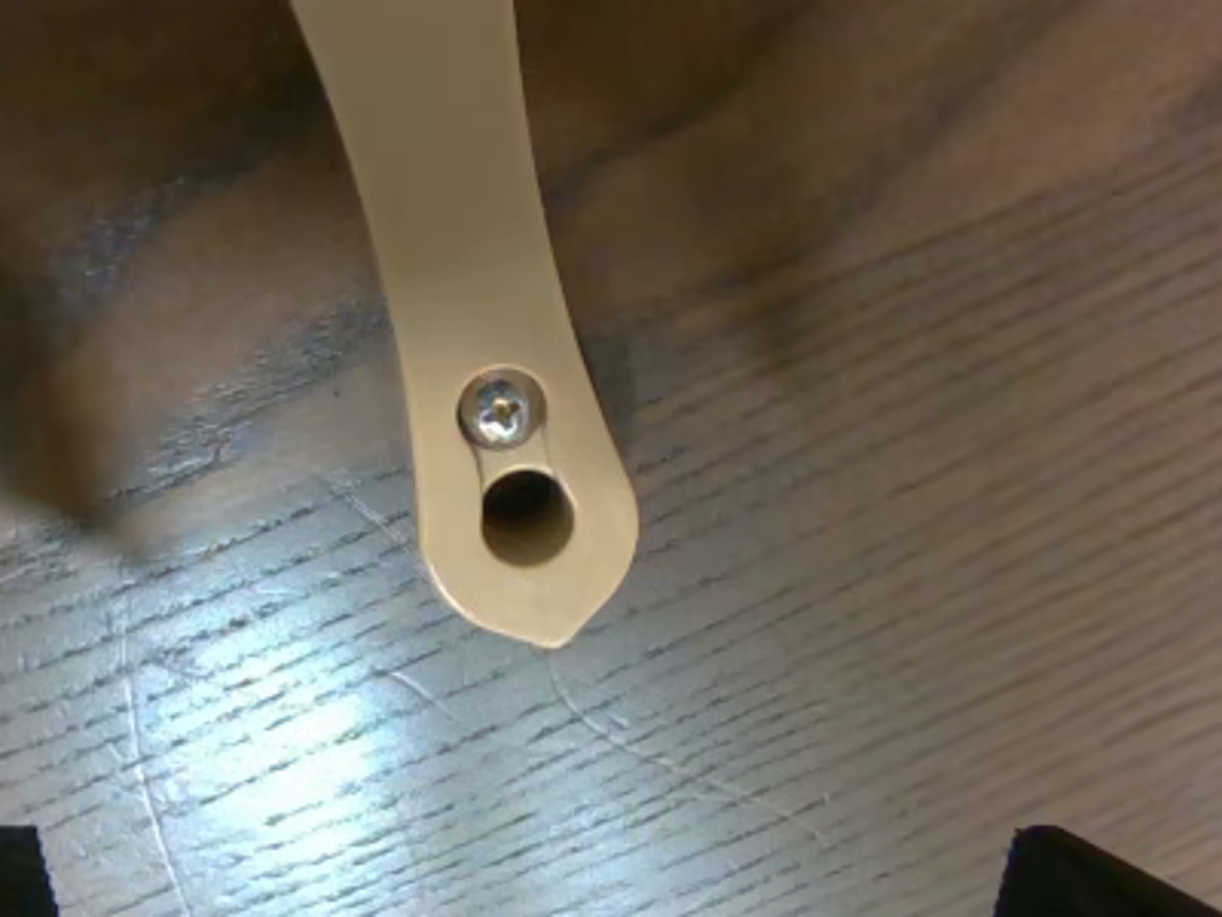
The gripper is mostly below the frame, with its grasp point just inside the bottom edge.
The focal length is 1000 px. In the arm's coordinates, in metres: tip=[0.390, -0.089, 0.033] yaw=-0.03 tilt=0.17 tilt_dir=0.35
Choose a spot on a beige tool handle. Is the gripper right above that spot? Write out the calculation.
Beige tool handle: at (530, 521)
Going straight down, the gripper lands at: (466, 688)
Gap right in the image ≈ 0.006 m
Gap up in the image ≈ 0.028 m
Image right, in the arm's axes = (cos(yaw), sin(yaw)) = (cos(-0.03), sin(-0.03)) = (1.000, -0.030)
Image up, in the arm's axes = (-sin(yaw), cos(yaw)) = (0.030, 1.000)
Move = gap right × image right + gap up × image up = 0.006 × (1.000, -0.030) + 0.028 × (0.030, 1.000) = (0.007, 0.028) m
Goal = tip + move = (0.390, -0.089) + (0.007, 0.028) = (0.397, -0.061) m
Distance to move = √(0.007² + 0.028²) = 0.029 m
Lined up (within 0.02 m)? 0.029 ≥ 0.02, so no
